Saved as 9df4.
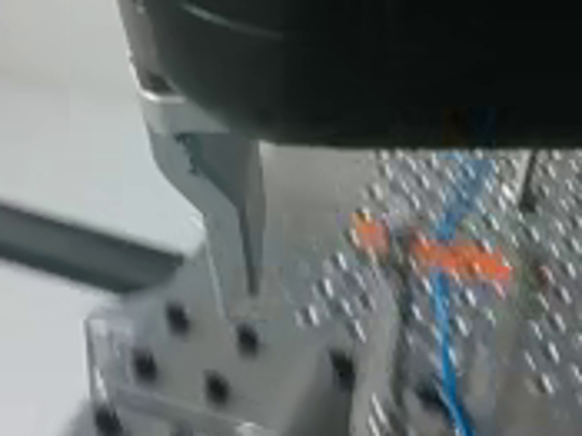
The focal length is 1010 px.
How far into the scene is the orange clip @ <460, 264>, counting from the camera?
46.0 centimeters
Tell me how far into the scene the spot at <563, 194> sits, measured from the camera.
51.5 centimeters
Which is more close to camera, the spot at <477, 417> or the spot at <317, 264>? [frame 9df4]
the spot at <477, 417>
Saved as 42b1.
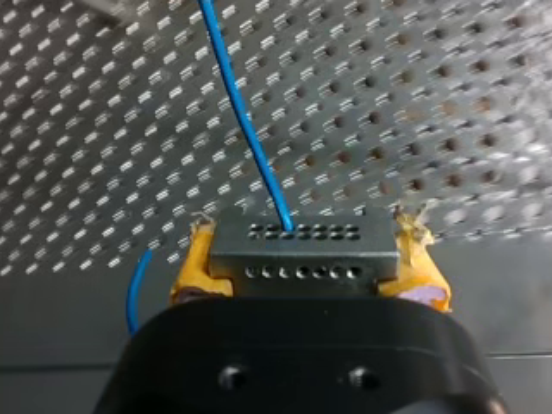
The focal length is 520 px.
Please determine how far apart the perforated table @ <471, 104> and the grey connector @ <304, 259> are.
19.3 centimeters
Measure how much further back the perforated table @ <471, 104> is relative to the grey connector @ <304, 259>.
15.2 centimeters
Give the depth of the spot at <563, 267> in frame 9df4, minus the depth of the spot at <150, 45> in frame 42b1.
15.6 centimeters
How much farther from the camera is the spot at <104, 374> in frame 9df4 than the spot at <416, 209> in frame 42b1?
11.2 centimeters
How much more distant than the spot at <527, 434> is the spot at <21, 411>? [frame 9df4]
93.1 centimeters
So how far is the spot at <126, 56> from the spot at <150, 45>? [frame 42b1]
1.6 centimeters
